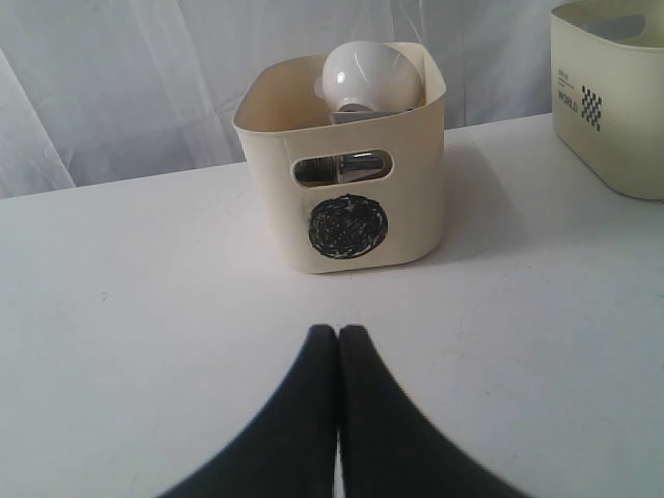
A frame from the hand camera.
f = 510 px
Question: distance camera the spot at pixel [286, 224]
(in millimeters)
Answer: The spot at pixel [286, 224] sits about 432 millimeters away.

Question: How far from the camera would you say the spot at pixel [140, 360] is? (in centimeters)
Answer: 40.3 centimeters or so.

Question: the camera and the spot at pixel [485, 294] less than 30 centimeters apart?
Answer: No.

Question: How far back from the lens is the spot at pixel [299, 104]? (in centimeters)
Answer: The camera is 60.0 centimeters from the spot at pixel [299, 104].

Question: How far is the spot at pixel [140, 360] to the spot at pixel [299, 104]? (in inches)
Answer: Best guess: 13.2 inches.

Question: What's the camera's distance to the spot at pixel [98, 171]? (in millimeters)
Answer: Roughly 821 millimeters from the viewpoint.

